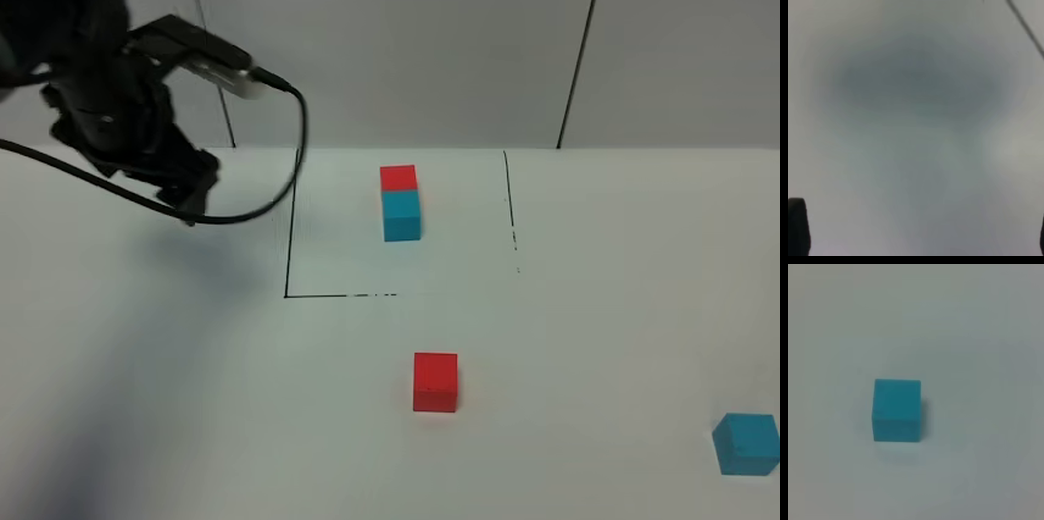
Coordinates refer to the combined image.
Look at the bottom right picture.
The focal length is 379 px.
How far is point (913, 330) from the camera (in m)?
0.446
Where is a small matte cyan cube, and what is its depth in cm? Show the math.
Location: (897, 412)
Endpoints: (896, 379), (896, 441)
Apparent size = 441 − 379 = 62 px
Actual size ≈ 5.7 cm
Depth = focal length × actual size ÷ apparent size = 379 × 5.7 ÷ 62 = 34.8 cm
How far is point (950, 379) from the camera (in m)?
0.402
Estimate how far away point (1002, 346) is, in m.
0.432
